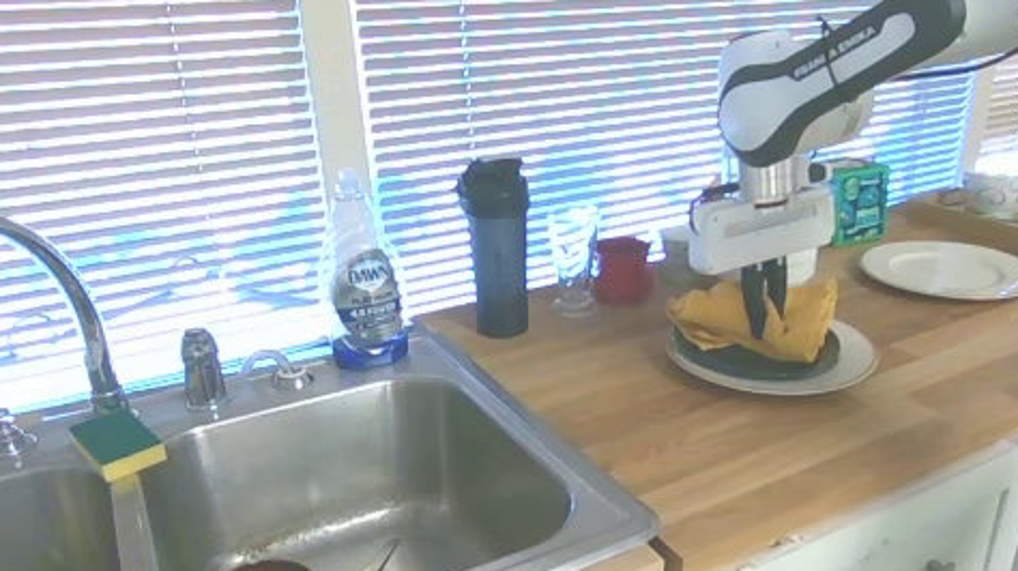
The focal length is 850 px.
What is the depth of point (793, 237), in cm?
101.8
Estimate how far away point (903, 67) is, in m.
0.725
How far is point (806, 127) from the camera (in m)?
0.813
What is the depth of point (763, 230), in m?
0.996
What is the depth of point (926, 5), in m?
0.692
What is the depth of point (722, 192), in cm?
97.2
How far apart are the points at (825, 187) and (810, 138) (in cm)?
18.4
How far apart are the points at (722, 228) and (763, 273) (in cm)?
9.1
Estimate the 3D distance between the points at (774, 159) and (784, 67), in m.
0.089
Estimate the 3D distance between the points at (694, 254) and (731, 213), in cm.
6.1
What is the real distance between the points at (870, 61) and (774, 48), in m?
0.194
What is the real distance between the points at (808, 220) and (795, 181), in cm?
7.0
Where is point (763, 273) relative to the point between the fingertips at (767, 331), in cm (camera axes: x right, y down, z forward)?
-1.5, -6.8, -3.9
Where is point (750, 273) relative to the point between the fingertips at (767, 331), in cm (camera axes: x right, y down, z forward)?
-3.2, -6.8, -4.3
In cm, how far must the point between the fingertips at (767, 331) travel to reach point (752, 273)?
8.7
